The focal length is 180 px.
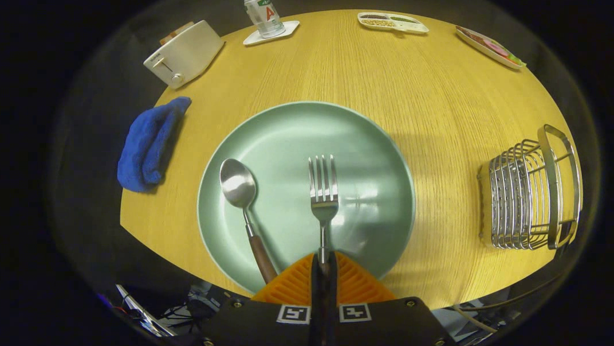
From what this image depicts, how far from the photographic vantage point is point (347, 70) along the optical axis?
0.737 ft

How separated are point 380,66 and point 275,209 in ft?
0.865

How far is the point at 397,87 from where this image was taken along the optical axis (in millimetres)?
195

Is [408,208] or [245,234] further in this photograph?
[245,234]

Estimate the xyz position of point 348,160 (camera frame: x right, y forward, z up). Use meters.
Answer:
(0.038, 0.166, 0.013)

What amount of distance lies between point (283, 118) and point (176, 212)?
0.201 meters

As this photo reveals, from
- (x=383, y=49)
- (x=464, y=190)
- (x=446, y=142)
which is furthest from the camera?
(x=383, y=49)

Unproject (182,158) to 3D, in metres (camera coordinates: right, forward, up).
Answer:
(-0.188, 0.230, 0.026)

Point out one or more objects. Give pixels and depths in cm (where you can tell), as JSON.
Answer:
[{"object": "wire cutlery holder", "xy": [527, 198]}, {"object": "white toaster", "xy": [184, 54]}, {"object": "spoon", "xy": [241, 198], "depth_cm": 16.9}, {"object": "divided snack tray", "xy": [393, 23]}, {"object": "crumpled blue cloth", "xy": [149, 144]}, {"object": "pale green plate", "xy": [367, 140], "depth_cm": 16.1}]

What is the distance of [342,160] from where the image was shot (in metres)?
0.168

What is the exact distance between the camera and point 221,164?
0.179 metres

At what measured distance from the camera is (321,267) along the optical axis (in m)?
0.115

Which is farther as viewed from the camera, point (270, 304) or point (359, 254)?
point (359, 254)

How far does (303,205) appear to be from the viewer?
0.166 metres

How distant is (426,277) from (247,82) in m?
0.384

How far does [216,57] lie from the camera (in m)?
0.341

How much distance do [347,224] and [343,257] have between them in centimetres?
3.6

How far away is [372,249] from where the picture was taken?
132mm
